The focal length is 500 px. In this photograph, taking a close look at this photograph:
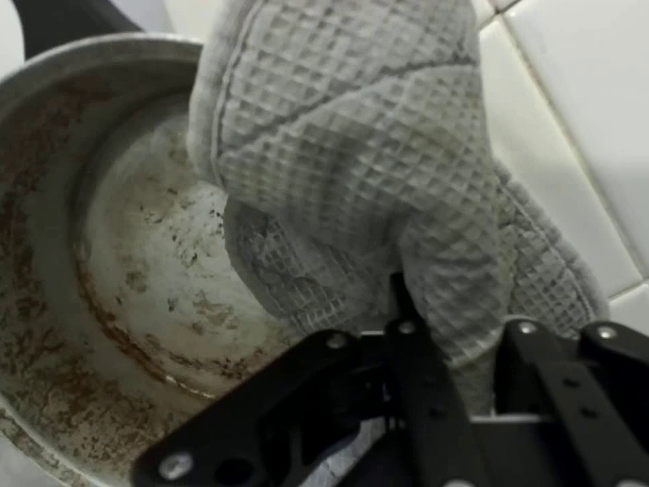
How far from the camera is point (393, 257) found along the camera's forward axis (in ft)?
0.41

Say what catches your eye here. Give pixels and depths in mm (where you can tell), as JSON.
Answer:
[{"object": "pot", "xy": [22, 270]}, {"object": "black handle", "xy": [72, 28], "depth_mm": 180}, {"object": "grey quilted cloth", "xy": [346, 128], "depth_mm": 105}]

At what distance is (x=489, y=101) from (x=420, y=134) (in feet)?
0.25

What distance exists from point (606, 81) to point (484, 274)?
9.4cm

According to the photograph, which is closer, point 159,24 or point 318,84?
point 318,84

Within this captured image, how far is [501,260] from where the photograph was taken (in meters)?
0.12

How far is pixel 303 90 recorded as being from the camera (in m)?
0.10

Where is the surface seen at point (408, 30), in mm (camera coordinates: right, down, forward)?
(18, -46, 107)

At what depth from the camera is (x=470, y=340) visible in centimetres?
12.0

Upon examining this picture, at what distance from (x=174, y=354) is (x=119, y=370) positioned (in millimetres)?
22

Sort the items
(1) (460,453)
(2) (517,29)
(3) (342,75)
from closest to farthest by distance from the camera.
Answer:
(1) (460,453)
(3) (342,75)
(2) (517,29)

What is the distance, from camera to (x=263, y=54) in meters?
0.10

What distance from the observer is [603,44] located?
0.16 m

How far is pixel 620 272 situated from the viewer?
180mm

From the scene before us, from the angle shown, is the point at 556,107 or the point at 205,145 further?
the point at 556,107

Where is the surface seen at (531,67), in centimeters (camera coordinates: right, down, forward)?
(6.8, -5.8, 16.2)

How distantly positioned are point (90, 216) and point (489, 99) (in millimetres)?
154

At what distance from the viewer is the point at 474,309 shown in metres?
0.12
